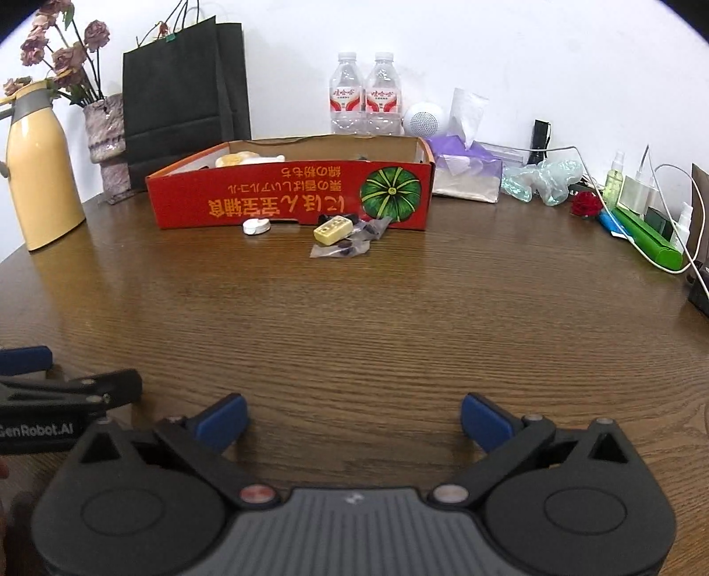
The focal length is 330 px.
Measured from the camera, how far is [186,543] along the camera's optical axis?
0.125ft

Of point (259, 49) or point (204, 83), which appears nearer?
point (204, 83)

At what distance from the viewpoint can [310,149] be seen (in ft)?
1.55

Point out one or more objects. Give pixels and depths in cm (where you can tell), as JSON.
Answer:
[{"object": "tissue pack", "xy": [465, 173], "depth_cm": 38.6}, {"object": "yellow thermos", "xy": [38, 169]}, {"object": "cream block", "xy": [333, 229], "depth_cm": 28.8}, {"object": "red cardboard box", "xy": [288, 195], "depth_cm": 30.6}]

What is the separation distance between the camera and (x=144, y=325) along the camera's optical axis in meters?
0.20

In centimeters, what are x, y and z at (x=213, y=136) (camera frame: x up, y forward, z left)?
(31.3, 46.7, 25.4)

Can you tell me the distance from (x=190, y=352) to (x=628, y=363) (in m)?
0.29

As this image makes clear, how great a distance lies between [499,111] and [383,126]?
0.747ft

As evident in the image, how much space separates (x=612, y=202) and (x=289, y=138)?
1.793 feet

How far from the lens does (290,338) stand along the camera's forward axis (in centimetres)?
19.4

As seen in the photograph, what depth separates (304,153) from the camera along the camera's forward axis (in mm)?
477

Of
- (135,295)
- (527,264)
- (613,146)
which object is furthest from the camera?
(613,146)

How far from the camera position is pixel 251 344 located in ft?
0.62

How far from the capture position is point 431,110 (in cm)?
46.0

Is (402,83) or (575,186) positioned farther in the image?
(402,83)

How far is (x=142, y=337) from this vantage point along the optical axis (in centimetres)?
19.2

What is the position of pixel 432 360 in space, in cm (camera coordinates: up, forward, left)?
(-2.4, 18.1, -4.0)

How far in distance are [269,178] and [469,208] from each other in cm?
24.1
